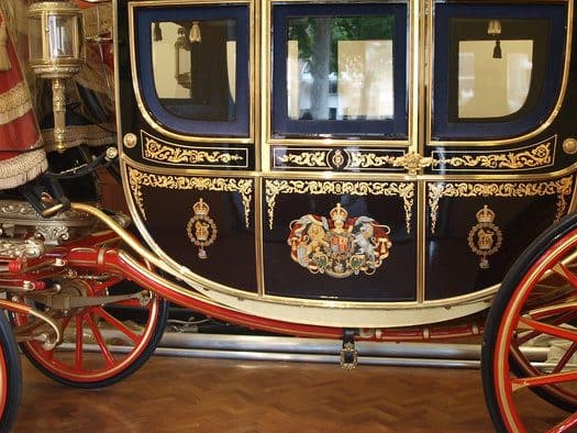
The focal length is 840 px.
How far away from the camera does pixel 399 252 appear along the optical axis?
2.66 m

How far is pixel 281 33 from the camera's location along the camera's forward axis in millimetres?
2642

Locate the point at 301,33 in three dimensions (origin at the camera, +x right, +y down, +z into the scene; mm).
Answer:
(42, -580, 2636)

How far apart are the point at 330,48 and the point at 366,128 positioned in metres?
0.27

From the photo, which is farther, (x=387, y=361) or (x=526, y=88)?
(x=387, y=361)

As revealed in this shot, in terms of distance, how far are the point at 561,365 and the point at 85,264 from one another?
1734 millimetres

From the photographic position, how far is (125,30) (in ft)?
9.27

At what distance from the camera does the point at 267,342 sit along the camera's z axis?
4.37m

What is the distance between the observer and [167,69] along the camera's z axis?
9.21 feet

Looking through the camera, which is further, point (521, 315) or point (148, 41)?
point (148, 41)

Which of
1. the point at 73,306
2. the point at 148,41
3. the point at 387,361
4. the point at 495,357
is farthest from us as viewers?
the point at 387,361

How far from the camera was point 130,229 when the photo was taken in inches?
126

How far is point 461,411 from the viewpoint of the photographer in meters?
3.51

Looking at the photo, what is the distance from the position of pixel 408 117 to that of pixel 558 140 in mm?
470

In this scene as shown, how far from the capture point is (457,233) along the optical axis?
8.61 ft

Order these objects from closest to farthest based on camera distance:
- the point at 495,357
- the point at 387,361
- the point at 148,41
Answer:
the point at 495,357 → the point at 148,41 → the point at 387,361

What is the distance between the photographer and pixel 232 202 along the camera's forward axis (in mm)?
2750

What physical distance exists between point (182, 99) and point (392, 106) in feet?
2.33

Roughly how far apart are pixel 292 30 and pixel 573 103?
2.96ft

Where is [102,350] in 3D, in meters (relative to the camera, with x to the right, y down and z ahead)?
(-0.81, 0.58, 3.77)

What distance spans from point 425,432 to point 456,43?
5.15 feet

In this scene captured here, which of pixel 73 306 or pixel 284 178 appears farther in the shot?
pixel 73 306

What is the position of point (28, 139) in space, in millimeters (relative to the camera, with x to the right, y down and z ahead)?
(-861, -259, 2813)
